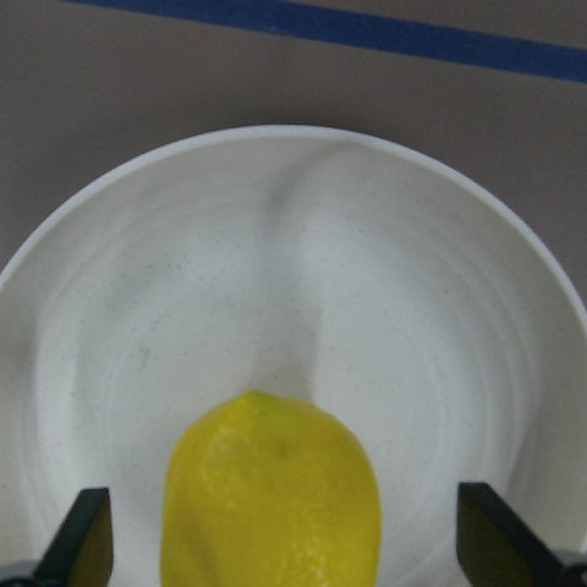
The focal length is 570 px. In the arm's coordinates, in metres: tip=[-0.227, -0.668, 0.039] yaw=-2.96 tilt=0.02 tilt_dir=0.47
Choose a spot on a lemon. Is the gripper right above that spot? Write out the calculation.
Lemon: pixel (273, 502)
Spot straight below the gripper: (280, 498)
Gap right in the picture ≈ -0.002 m
Gap up in the picture ≈ 0.011 m
Picture right, in the arm's axes = (cos(yaw), sin(yaw)) = (cos(-2.96), sin(-2.96)) = (-0.984, -0.181)
Picture up, in the arm's axes = (-sin(yaw), cos(yaw)) = (0.181, -0.984)
Move = gap right × picture right + gap up × picture up = -0.002 × (-0.984, -0.181) + 0.011 × (0.181, -0.984) = (0.004, -0.010) m
Goal = tip + move = (-0.227, -0.668) + (0.004, -0.010) = (-0.223, -0.678) m
Length of the move = √(0.004² + (-0.010)²) = 0.011 m
Lined up (within 0.02 m)? 0.011 < 0.02, so yes
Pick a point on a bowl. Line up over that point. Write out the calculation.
Bowl: pixel (327, 268)
Spot straight below the gripper: (280, 498)
Gap right in the picture ≈ 0.018 m
Gap up in the picture ≈ 0.063 m
Picture right, in the arm's axes = (cos(yaw), sin(yaw)) = (cos(-2.96), sin(-2.96)) = (-0.984, -0.181)
Picture up, in the arm's axes = (-sin(yaw), cos(yaw)) = (0.181, -0.984)
Move = gap right × picture right + gap up × picture up = 0.018 × (-0.984, -0.181) + 0.063 × (0.181, -0.984) = (-0.006, -0.065) m
Goal = tip + move = (-0.227, -0.668) + (-0.006, -0.065) = (-0.233, -0.733) m
Length of the move = √((-0.006)² + (-0.065)²) = 0.065 m
Lined up to begin with (within 0.02 m)? 0.065 ≥ 0.02, so no
